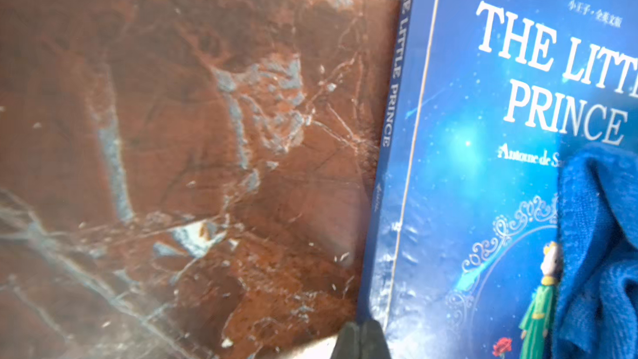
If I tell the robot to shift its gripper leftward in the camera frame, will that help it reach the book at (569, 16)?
no

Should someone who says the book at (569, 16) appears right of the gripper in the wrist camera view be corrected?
no

